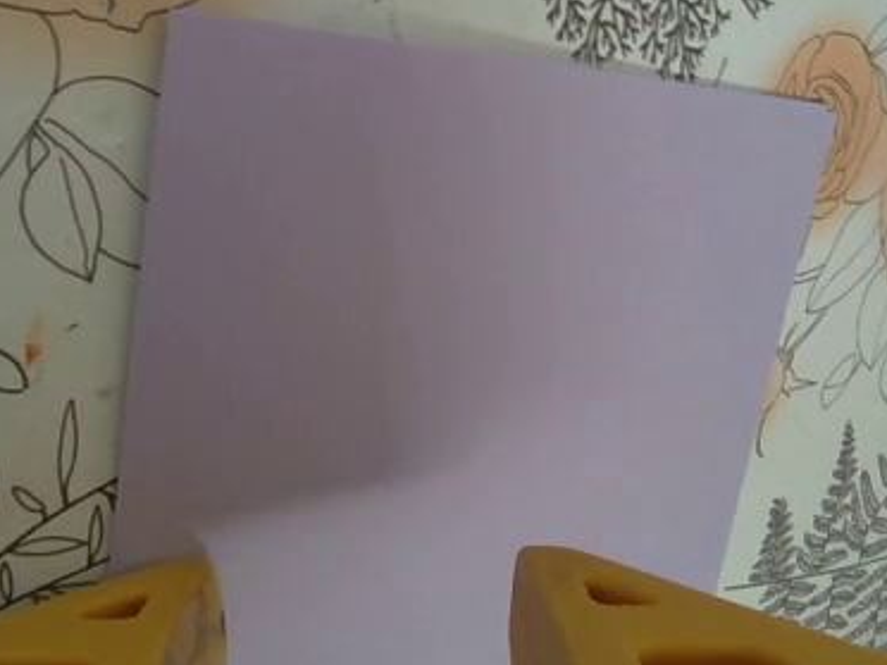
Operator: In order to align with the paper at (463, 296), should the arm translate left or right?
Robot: right
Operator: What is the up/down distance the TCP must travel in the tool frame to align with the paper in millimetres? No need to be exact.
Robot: up: 23 millimeters
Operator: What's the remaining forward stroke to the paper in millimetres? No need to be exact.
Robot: 20 millimeters
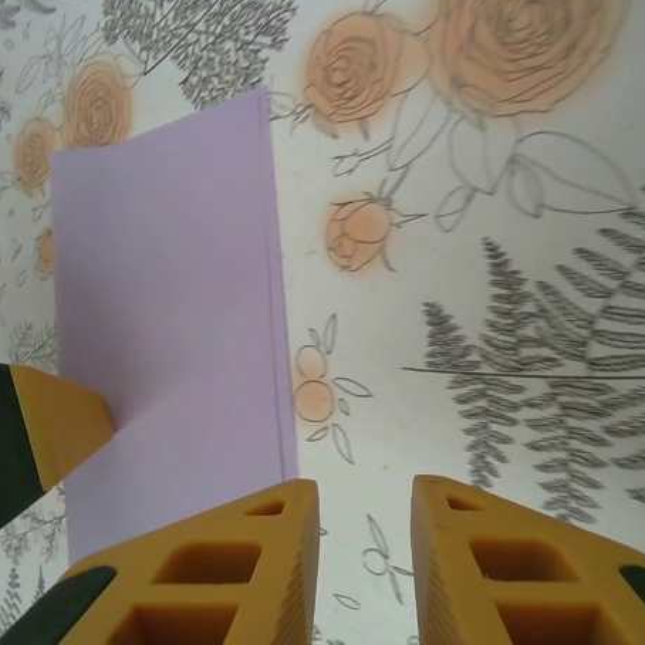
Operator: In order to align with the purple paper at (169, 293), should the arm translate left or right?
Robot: left
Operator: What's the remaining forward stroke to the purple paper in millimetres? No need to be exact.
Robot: 88 millimeters
